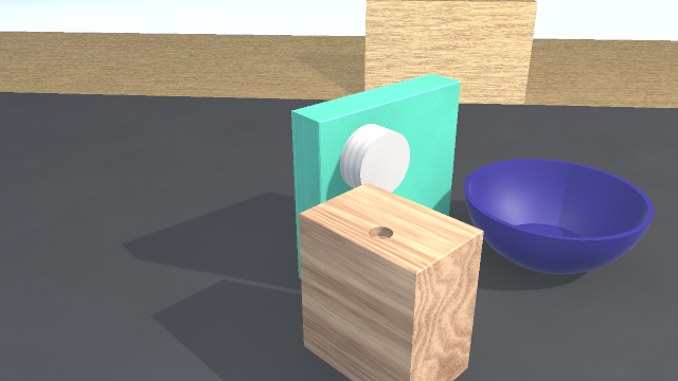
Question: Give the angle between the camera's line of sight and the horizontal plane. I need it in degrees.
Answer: about 26°

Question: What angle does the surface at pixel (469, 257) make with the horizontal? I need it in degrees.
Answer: about 90°

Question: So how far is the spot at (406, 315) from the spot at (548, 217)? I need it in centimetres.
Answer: about 20 centimeters

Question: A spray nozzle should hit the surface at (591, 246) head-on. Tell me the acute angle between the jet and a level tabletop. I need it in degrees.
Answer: about 10°

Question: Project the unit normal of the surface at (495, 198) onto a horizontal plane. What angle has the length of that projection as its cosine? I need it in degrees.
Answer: about 32°

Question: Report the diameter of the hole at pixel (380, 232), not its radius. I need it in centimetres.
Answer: about 1 centimeter

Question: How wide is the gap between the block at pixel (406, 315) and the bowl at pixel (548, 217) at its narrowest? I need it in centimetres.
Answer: about 7 centimeters

